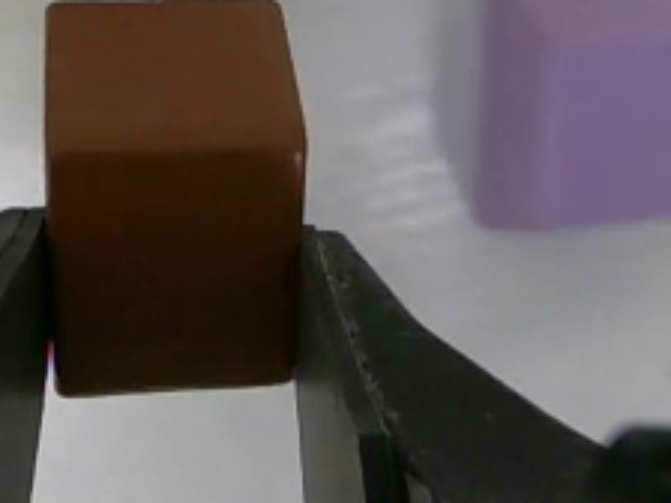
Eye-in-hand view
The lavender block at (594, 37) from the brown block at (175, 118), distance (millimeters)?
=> 84mm
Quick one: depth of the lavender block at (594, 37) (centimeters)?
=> 18.7cm
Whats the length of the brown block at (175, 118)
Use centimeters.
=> 4.8cm
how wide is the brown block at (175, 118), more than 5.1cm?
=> nope
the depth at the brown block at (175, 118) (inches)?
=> 5.3in
